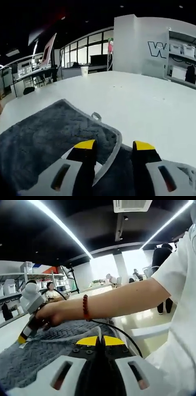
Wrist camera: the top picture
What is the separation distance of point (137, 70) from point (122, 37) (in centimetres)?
114.4

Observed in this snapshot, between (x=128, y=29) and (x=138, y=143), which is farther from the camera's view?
(x=128, y=29)

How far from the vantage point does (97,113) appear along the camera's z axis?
20.9 centimetres

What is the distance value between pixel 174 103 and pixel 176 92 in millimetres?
178

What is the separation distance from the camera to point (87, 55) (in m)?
4.198

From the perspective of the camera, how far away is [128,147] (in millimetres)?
109

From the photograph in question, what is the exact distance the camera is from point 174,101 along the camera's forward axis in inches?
9.26

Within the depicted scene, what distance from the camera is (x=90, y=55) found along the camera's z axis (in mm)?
4074

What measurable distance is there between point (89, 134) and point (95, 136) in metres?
0.012

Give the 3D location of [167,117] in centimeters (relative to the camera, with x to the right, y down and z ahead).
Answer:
(17.3, 4.8, 16.2)

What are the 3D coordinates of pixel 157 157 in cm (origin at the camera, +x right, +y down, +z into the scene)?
(5.1, 5.5, 5.0)

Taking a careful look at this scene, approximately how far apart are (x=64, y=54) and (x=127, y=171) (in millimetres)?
6851

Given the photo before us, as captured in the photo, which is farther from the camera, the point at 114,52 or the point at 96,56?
the point at 96,56

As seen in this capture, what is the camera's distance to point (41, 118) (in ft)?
0.590

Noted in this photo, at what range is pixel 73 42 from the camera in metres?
4.584

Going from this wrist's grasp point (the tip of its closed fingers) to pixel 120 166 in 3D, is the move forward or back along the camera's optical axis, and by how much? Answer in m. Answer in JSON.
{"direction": "back", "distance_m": 0.040}

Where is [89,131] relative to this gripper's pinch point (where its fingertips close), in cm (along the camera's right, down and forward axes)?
(-4.7, -0.4, 1.8)

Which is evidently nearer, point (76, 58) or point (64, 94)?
point (64, 94)

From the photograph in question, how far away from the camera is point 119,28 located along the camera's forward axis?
1.969 metres

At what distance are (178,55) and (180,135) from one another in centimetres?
195.4

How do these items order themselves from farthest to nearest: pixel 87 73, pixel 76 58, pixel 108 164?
1. pixel 76 58
2. pixel 87 73
3. pixel 108 164

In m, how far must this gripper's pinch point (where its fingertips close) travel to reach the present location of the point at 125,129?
0.035

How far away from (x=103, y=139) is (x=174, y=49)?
2.191 metres

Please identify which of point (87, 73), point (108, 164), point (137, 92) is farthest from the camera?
point (87, 73)

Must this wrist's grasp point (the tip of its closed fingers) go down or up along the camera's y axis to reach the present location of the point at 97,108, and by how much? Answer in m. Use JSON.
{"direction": "up", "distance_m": 0.033}

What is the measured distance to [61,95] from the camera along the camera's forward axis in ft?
1.117

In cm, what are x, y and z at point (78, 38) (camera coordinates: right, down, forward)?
(-133.1, -354.6, 423.7)
